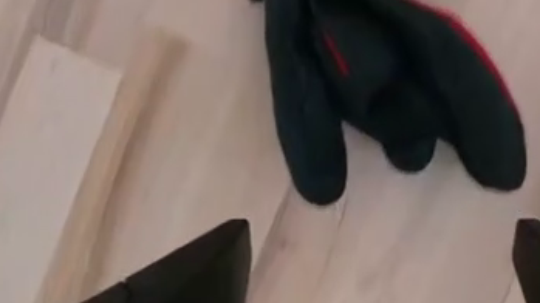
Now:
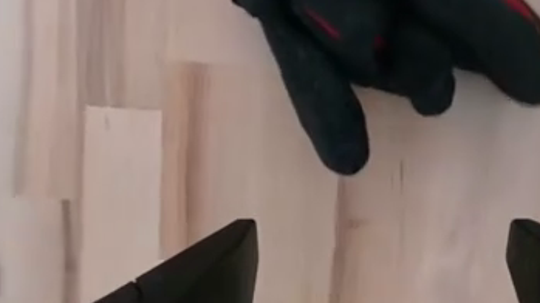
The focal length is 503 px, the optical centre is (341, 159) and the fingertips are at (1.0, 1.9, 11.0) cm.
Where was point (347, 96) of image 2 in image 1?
[335, 130]
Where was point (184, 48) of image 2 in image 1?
[171, 18]
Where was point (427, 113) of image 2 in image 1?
[403, 168]
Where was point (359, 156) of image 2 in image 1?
[333, 191]
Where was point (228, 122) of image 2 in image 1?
[191, 107]
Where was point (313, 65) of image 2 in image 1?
[310, 89]
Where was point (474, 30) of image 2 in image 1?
[471, 113]
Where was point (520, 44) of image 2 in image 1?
[504, 137]
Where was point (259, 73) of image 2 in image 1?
[240, 72]
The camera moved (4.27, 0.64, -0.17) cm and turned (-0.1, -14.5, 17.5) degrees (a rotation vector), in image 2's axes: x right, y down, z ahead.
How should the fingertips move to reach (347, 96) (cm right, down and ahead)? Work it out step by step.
In image 1: (335, 130)
Lens distortion: small
With the camera's turn undone = (335, 130) rotated by (0.1, 14.5, -17.5) degrees = (454, 112)
Shift in x = 454 − 347 = 107 px
Pixels from centre = 454 − 341 = 113 px
Depth = (focal length × move right − pixels from centre × move ahead) / shift = (503 × 4.27 − 113 × (-0.17)) / 107 = (2147.81 − (-19.21)) / 107 = 2167.02 / 107 = 20.3 cm
Right of the camera = (x − centre x) × depth / focal length = (347 − 341) × 20.3 / 503 = 0.2 cm
Down from the camera = (y − centre y) × depth / focal length = (96 − 159) × 20.3 / 503 = -2.5 cm
From the fingertips = (right, down, depth) − fingertips = (0.2, -2.5, 20.3) − (1.0, 1.9, 11.0) = (-0.8, -4.4, 9.3) cm
If I closed now, would that point be between the fingertips? no
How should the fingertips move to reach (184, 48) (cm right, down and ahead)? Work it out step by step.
In image 1: (171, 18)
Lens distortion: small
With the camera's turn undone = (171, 18) rotated by (0.1, 14.5, -17.5) degrees = (270, 61)
Shift in x = 270 − 184 = 86 px
Pixels from centre = 270 − 341 = -71 px
Depth = (focal length × move right − pixels from centre × move ahead) / shift = (503 × 4.27 − (-71) × (-0.17)) / 86 = (2147.81 − 12.07) / 86 = 2135.74 / 86 = 24.8 cm
Right of the camera = (x − centre x) × depth / focal length = (184 − 341) × 24.8 / 503 = -7.7 cm
Down from the camera = (y − centre y) × depth / focal length = (48 − 159) × 24.8 / 503 = -5.5 cm
From the fingertips = (right, down, depth) − fingertips = (-7.7, -5.5, 24.8) − (1.0, 1.9, 11.0) = (-8.7, -7.4, 13.8) cm
If I closed now, would that point be between the fingertips? no
